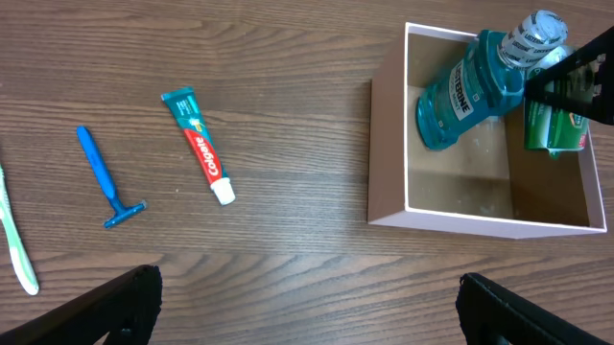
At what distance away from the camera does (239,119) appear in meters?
0.36

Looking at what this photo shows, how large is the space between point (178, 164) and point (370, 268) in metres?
0.24

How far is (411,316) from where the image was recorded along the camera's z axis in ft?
1.08

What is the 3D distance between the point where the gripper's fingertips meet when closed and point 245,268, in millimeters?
241

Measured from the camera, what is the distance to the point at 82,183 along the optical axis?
0.32 m

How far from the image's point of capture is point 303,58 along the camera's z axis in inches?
15.38

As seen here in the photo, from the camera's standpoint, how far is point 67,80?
34.4 centimetres

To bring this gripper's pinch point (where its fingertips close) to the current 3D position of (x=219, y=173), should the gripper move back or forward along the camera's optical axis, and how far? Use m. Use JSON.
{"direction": "forward", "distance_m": 0.224}

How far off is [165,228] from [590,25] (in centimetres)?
66.1

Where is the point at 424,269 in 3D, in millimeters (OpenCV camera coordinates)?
(129, 107, 343)

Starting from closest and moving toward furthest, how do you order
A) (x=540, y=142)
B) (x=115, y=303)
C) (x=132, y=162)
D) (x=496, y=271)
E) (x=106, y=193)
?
(x=115, y=303) → (x=540, y=142) → (x=106, y=193) → (x=132, y=162) → (x=496, y=271)

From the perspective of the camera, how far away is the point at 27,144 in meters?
0.32

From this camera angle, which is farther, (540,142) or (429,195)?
(429,195)

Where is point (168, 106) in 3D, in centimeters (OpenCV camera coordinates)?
(-15.5, -7.4, 34.5)

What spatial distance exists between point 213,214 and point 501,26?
475 mm

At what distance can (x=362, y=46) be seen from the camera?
40.8 centimetres

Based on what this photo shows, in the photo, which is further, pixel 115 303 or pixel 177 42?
pixel 177 42

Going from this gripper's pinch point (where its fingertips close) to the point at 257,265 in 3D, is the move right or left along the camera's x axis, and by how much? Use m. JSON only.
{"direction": "left", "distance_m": 0.051}

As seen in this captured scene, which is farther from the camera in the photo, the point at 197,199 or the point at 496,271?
the point at 496,271

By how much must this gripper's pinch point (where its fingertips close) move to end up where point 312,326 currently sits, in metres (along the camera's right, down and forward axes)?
(0.006, 0.121, 0.218)

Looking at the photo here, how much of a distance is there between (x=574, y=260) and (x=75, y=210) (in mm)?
562

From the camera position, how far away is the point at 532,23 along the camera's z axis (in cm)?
22.2

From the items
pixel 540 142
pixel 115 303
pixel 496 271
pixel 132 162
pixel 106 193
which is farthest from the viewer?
pixel 496 271

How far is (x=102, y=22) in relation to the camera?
36.8cm

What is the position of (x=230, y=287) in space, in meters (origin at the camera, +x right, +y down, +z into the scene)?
(-0.077, 0.116, 0.312)

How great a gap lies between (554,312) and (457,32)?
330 mm

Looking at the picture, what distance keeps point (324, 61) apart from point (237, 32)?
11.5 centimetres
